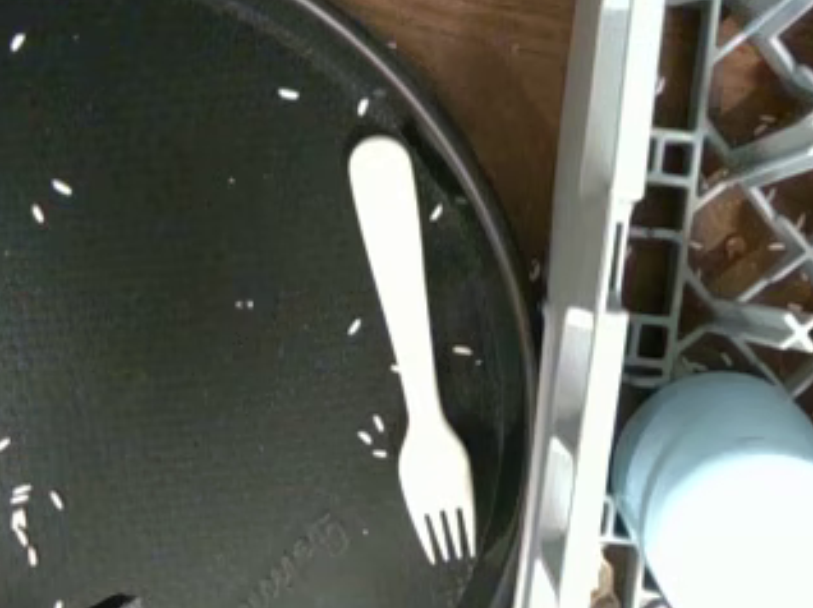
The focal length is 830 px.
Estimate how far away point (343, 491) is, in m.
0.32
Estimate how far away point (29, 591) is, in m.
0.32
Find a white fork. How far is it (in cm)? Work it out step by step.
Location: (435, 478)
Endpoints: (378, 135), (449, 559)
Apparent size = sqrt((449 - 378)^2 + (559 - 135)^2) = 430 px
Physical size: about 16.2 cm
Distance from the camera = focal length * physical size / apparent size = 830 * 16.2 / 430 = 31.3 cm
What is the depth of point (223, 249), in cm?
30.7
